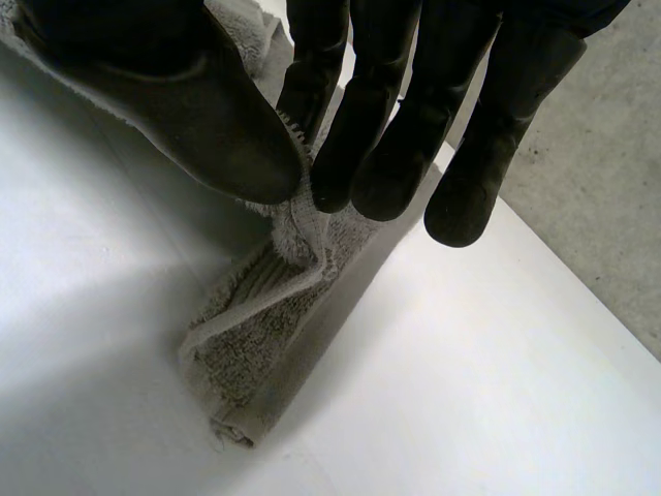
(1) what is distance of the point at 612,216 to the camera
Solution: 53.7 cm
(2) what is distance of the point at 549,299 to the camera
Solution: 50.0 cm
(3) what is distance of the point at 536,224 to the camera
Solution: 59.2 cm
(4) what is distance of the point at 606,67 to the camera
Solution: 51.1 cm
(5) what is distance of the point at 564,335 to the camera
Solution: 47.0 cm
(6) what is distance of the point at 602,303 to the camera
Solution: 55.8 cm
